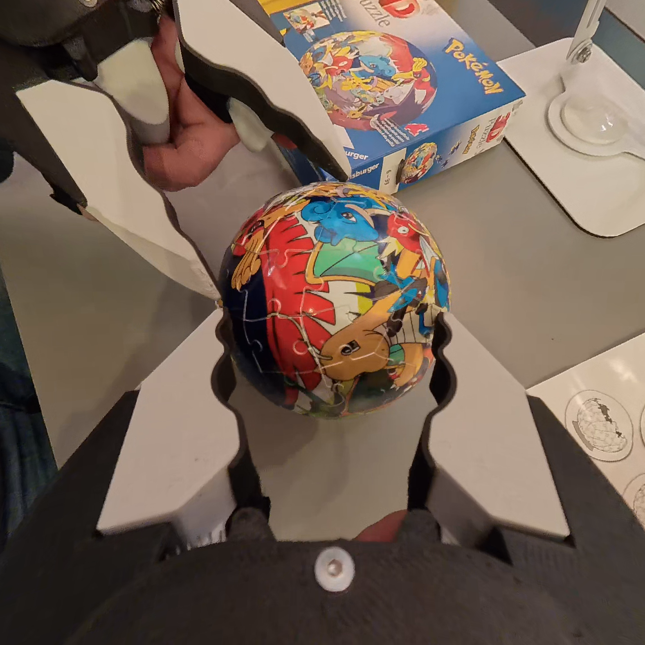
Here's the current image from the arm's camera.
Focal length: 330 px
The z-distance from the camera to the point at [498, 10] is 405 mm.
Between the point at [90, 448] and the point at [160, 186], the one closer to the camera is the point at [90, 448].
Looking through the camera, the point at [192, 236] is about 294 mm away.
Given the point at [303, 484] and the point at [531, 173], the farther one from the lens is the point at [531, 173].
